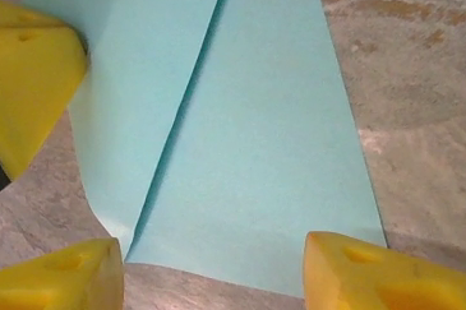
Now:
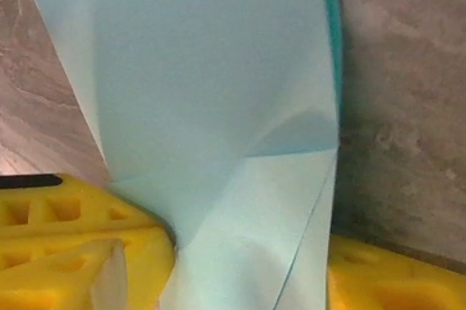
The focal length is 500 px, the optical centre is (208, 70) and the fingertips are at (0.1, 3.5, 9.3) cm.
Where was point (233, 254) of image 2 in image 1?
[145, 33]
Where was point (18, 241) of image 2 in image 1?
out of view
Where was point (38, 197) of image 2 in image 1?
out of view
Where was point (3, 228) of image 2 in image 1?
out of view
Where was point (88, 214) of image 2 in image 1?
out of view
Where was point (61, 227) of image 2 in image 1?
out of view
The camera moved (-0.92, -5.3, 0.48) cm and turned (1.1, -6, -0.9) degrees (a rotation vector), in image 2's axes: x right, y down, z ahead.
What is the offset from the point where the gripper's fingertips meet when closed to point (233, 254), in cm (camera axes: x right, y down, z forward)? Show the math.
In image 1: (145, 33)
Lens distortion: small
Without the rotation = (145, 33) rotated by (-1.1, 6, 0.9) degrees = (198, 42)
Shift in y = 42 - 254 = -212 px
Pixels from centre = 42 - 70 = -28 px
Depth = (focal length · move down - pixels from centre · move ahead) / shift = (500 · (-5.3) - (-28) · 0.48) / (-212) = (-2650 - (-13.44)) / (-212) = -2636.56 / (-212) = 12.4 cm
Right of the camera = (x - centre x) · depth / focal length = (233 - 208) · 12.4 / 500 = 0.6 cm
Down from the camera = (y - centre y) · depth / focal length = (254 - 70) · 12.4 / 500 = 4.6 cm
From the fingertips = (right, down, depth) - fingertips = (0.6, 4.6, 12.4) - (0.1, 3.5, 9.3) = (0.5, 1.1, 3.1) cm
Between the fingers? no
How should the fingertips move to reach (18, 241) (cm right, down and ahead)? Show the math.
In image 1: out of view, so can't triangulate
Depth ≈ 12.8 cm
Right of the camera = (x - centre x) · depth / focal length = (18 - 208) · 12.8 / 500 = -4.9 cm
Down from the camera = (y - centre y) · depth / focal length = (241 - 70) · 12.8 / 500 = 4.4 cm
From the fingertips = (right, down, depth) - fingertips = (-4.9, 4.4, 12.8) - (0.1, 3.5, 9.3) = (-5.0, 0.9, 3.5) cm
Between the fingers? no
